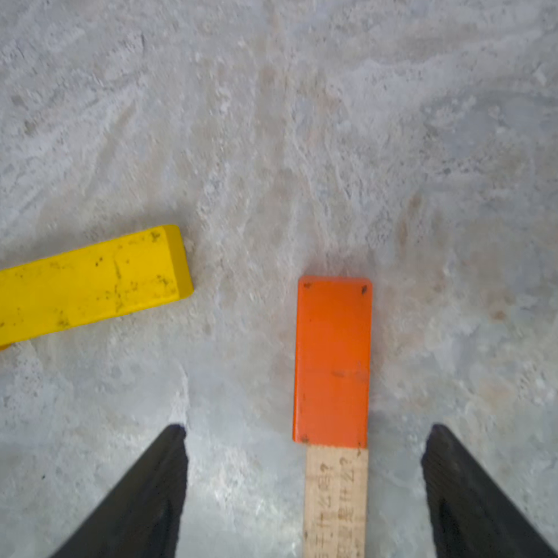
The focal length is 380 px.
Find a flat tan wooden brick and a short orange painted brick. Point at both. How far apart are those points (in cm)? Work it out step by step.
Flat tan wooden brick: at (334, 508), depth ≈ 14.9 cm
Short orange painted brick: at (332, 360), depth ≈ 15.0 cm
Offset in the image plane ≈ 5.4 cm
Depth offset = 15.0 - 14.9 = 0.1 cm
Distance = sqrt(offset in the image plane^2 + depth offset^2) = sqrt(5.4^2 + 0.1^2) = 5.4 cm
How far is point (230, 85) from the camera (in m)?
0.17
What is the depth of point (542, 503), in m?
0.16
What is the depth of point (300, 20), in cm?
16.7
